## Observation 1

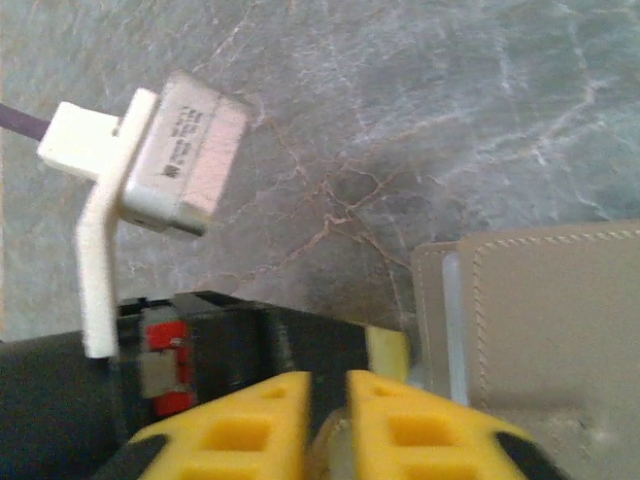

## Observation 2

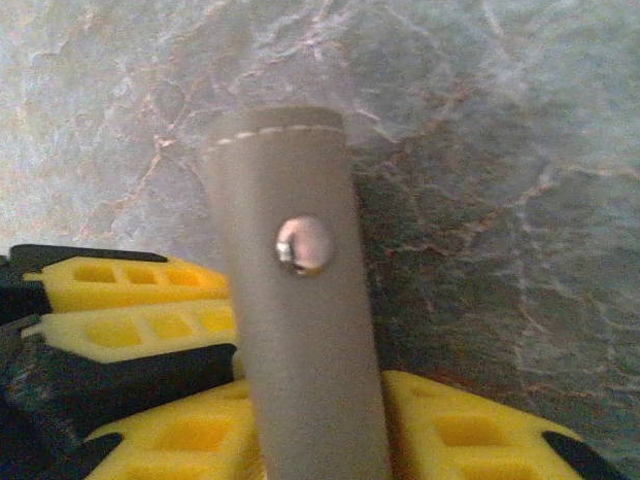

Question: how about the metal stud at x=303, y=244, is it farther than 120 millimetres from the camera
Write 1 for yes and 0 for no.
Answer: 0

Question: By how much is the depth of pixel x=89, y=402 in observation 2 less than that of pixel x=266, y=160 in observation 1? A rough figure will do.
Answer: 136 millimetres

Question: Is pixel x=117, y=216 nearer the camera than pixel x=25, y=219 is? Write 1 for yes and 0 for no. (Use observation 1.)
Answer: 1

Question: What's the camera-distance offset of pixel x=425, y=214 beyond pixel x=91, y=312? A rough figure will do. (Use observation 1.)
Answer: Approximately 57 millimetres

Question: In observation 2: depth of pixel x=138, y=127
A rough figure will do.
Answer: Approximately 162 millimetres

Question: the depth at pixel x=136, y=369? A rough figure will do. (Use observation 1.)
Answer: Approximately 82 millimetres

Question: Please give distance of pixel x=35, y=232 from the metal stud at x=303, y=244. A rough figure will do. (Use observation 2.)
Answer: Approximately 369 millimetres

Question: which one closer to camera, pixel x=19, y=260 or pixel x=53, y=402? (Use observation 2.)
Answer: Pixel x=53, y=402

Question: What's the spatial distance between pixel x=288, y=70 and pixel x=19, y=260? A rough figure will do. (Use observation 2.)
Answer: Approximately 83 millimetres

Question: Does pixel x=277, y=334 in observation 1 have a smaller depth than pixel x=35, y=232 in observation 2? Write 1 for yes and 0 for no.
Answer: 1

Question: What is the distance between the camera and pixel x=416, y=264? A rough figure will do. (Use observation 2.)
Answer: Approximately 89 millimetres

